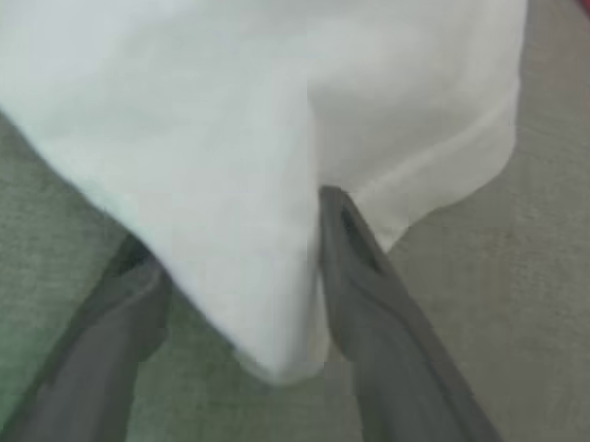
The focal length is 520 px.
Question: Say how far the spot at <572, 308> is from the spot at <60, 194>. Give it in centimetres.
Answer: 14.0 centimeters

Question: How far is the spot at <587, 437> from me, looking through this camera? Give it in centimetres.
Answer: 15.4 centimeters

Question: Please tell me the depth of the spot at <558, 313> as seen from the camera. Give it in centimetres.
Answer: 15.0 centimeters

